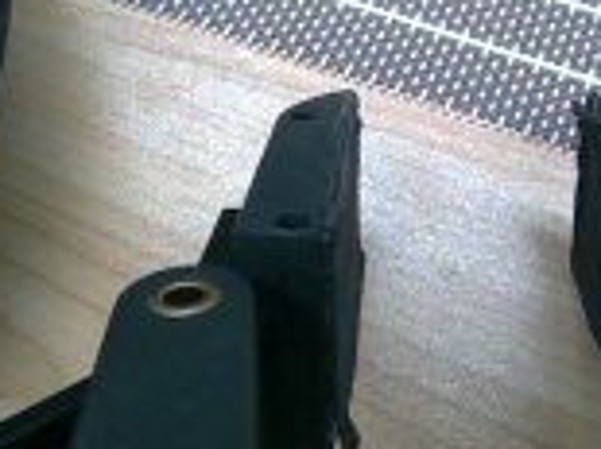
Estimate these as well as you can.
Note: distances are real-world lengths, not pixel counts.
Measured point to point, the point at (67, 408) and the point at (40, 307) are 1.9 inches apart.
Measured point to point, the point at (253, 404) and the point at (575, 249) are 2.5 inches apart.
Measured point to point, the point at (405, 9) and the point at (304, 361) are 2.8 inches apart.
Of the point at (253, 404) and the point at (575, 249), the lower depth value goes to the point at (253, 404).
Seen from the camera, the point at (67, 408) lies at a depth of 2.7 inches.
In camera coordinates, the point at (304, 361) has a depth of 2.9 inches.
Seen from the camera, the point at (405, 9) lies at a depth of 5.1 inches.
